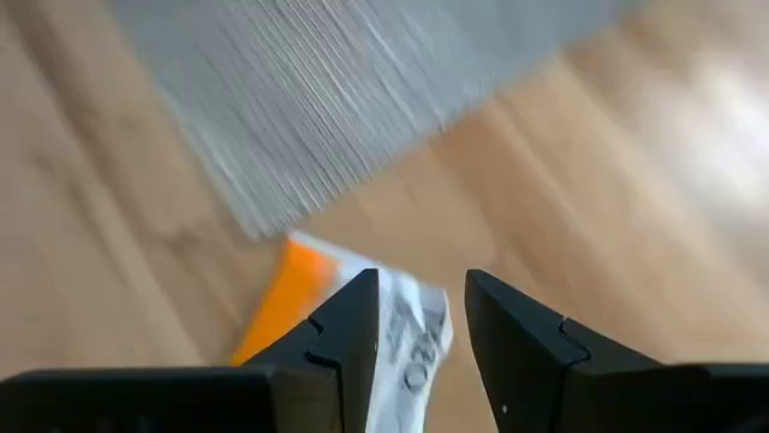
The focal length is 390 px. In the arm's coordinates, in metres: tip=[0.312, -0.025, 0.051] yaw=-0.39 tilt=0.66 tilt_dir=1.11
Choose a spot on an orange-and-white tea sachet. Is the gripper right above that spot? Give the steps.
Orange-and-white tea sachet: pixel (403, 339)
Going straight down, the gripper lands at: (408, 303)
Offset right in the picture ≈ -0.002 m
Offset up in the picture ≈ -0.016 m
Picture right, in the arm's axes = (cos(yaw), sin(yaw)) = (cos(-0.39), sin(-0.39)) = (0.925, -0.380)
Picture up, in the arm's axes = (-sin(yaw), cos(yaw)) = (0.380, 0.925)
Move = offset right · picture right + offset up · picture up = -0.002 · (0.925, -0.380) + (-0.016) · (0.380, 0.925) = (-0.008, -0.014) m
Goal = tip + move = (0.312, -0.025) + (-0.008, -0.014) = (0.304, -0.039) m
Distance to move = √((-0.008)² + (-0.014)²) = 0.016 m
Lined up (within 0.02 m)? 0.016 < 0.02, so yes
